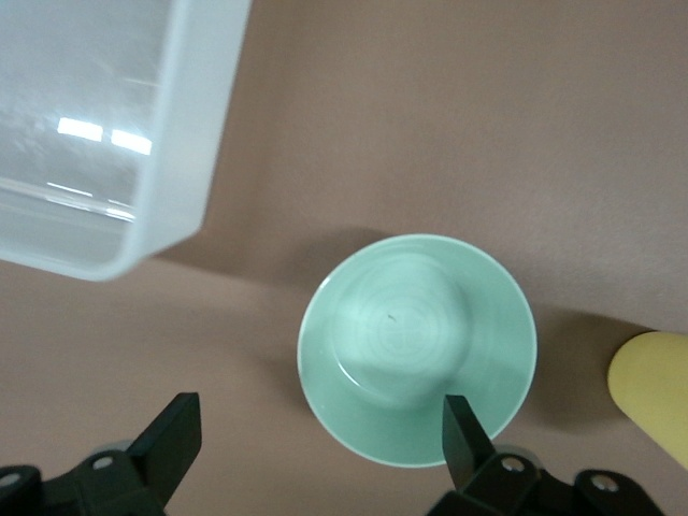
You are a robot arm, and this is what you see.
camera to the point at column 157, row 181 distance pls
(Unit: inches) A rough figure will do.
6 in
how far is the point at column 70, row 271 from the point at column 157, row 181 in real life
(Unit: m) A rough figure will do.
0.04 m
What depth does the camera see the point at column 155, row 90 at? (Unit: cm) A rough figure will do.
23 cm
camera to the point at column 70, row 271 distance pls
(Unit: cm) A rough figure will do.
14 cm
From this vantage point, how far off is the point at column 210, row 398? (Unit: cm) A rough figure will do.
25 cm
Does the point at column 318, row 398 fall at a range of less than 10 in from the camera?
yes
